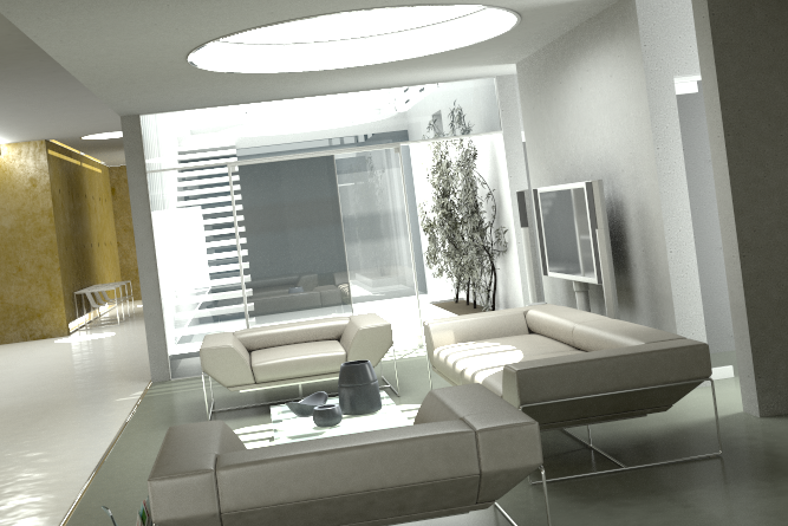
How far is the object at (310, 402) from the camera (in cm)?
664.1
